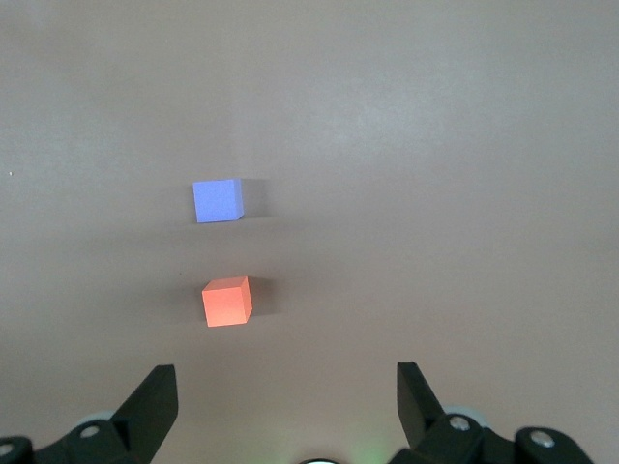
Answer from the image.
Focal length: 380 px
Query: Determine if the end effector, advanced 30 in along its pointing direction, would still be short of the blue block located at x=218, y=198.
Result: nope
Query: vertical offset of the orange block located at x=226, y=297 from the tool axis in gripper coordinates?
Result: down: 0.087 m
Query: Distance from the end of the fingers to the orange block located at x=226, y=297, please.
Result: 0.435 m
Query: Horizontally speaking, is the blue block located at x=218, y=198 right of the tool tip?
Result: nope
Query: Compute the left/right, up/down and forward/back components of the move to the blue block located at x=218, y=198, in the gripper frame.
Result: left: 0.123 m; up: 0.066 m; forward: 0.397 m
